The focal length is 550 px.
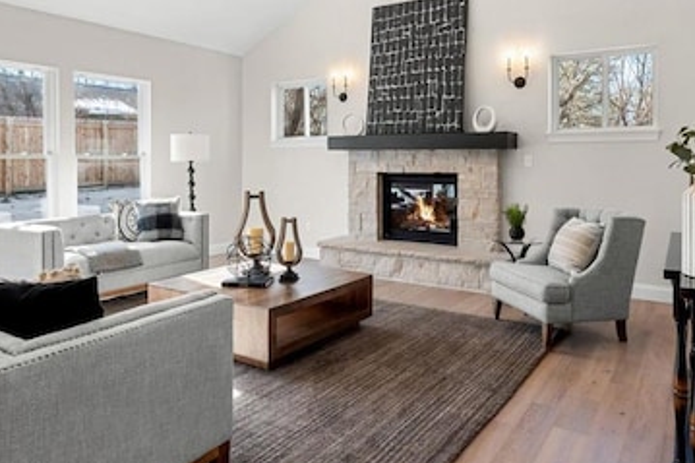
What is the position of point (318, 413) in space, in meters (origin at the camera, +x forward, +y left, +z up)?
(2.92, 0.14, -0.89)

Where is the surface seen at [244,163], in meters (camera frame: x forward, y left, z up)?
(7.65, 1.42, 0.97)

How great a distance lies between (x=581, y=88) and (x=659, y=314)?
2098 mm

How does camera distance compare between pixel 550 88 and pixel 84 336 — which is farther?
pixel 550 88

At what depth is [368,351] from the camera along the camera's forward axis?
149 inches

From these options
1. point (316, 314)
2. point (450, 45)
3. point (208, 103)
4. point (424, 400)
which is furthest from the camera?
point (208, 103)

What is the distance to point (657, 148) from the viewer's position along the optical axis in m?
4.70

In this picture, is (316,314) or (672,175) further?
(672,175)

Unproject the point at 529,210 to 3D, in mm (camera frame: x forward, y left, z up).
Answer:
(5364, -1771, 227)

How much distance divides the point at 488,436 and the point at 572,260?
5.44ft

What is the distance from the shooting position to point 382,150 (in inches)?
238

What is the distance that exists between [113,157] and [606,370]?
5.37m

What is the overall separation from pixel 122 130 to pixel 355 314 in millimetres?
3860

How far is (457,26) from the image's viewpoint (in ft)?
18.1

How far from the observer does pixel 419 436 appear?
8.87 ft

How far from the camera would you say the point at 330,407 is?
298 cm

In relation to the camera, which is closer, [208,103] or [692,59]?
[692,59]

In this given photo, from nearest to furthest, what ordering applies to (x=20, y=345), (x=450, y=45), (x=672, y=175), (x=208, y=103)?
(x=20, y=345) < (x=672, y=175) < (x=450, y=45) < (x=208, y=103)

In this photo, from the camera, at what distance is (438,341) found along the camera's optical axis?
3.96 meters

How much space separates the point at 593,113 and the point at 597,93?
0.60 ft

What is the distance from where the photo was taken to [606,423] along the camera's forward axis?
282 centimetres

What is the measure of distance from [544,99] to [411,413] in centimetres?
350

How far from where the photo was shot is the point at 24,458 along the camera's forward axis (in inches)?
65.3
